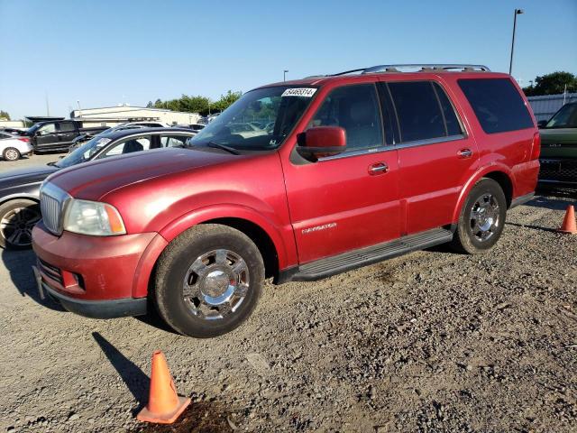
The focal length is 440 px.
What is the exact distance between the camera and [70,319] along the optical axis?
3.78m

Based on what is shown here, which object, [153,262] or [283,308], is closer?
[153,262]

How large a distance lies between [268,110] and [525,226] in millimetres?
4197

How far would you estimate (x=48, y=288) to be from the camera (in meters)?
3.24

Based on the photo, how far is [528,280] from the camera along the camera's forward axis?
4188mm

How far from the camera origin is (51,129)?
23.5 meters

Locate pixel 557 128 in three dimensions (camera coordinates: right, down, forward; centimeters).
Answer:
(516, -168, 841)

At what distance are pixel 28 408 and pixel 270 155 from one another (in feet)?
7.55

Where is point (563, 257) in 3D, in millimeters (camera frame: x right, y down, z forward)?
(2998, 448, 4797)

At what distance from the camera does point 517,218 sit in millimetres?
6582

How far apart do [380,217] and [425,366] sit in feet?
4.84

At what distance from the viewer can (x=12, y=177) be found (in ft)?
19.1

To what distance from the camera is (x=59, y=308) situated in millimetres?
4020

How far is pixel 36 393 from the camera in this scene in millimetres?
2766

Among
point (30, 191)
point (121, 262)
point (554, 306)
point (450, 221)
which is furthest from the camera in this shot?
point (30, 191)

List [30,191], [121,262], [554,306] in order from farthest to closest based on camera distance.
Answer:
[30,191] → [554,306] → [121,262]

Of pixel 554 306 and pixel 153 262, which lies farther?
pixel 554 306

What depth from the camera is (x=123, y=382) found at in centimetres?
283

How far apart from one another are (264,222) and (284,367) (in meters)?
1.06

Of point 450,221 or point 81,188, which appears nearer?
point 81,188

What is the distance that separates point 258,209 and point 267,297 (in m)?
1.13

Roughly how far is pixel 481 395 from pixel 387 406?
568 mm

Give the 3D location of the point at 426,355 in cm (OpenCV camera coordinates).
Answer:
(94, 95, 299)
